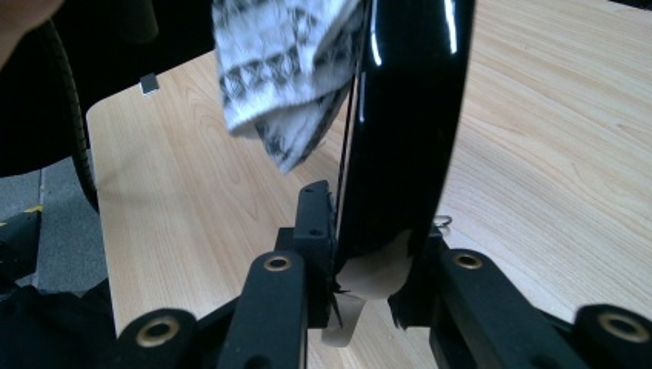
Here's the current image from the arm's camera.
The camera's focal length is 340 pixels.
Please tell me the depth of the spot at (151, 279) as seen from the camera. 26.0 centimeters or so.
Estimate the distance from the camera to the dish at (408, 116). Around 5.0 centimeters.
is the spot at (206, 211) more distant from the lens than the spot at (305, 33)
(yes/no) yes
